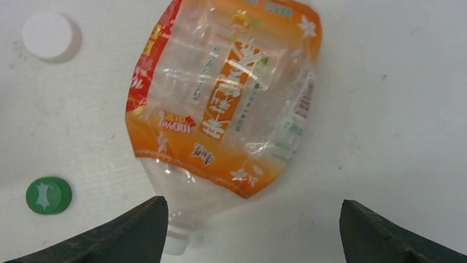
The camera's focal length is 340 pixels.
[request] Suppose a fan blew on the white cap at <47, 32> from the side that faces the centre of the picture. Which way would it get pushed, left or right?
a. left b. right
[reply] a.
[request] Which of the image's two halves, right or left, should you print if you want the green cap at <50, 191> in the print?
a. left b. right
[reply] a.
